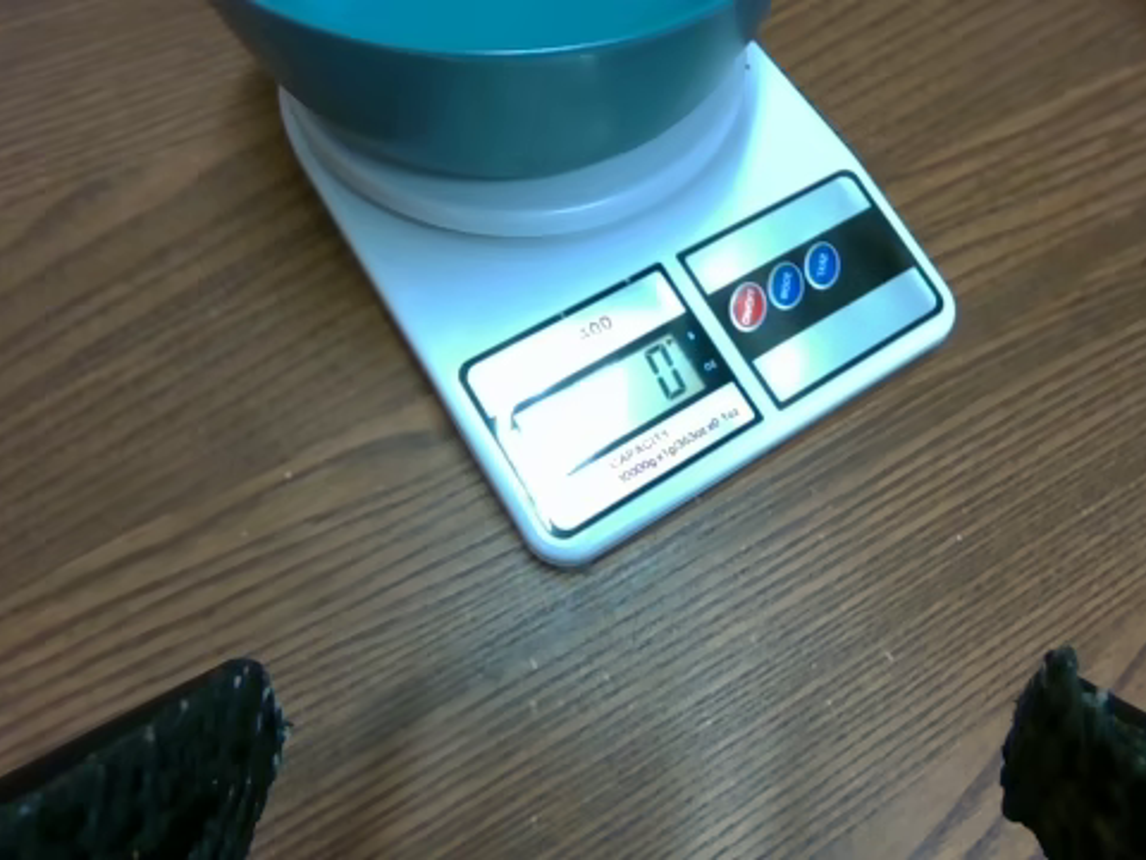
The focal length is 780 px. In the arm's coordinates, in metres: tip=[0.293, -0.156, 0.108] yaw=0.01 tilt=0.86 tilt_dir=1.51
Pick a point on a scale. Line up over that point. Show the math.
Scale: pixel (652, 302)
Spot straight below the gripper: (613, 732)
Error right in the image ≈ 0.006 m
Error up in the image ≈ 0.117 m
Image right, in the arm's axes = (cos(yaw), sin(yaw)) = (cos(0.01), sin(0.01)) = (1.000, 0.010)
Image up, in the arm's axes = (-sin(yaw), cos(yaw)) = (-0.010, 1.000)
Move = error right × image right + error up × image up = 0.006 × (1.000, 0.010) + 0.117 × (-0.010, 1.000) = (0.005, 0.117) m
Target = tip + move = (0.293, -0.156) + (0.005, 0.117) = (0.298, -0.039) m
Length of the move = √(0.005² + 0.117²) = 0.117 m
Lined up before moving (within 0.02 m)? 0.117 ≥ 0.02, so no
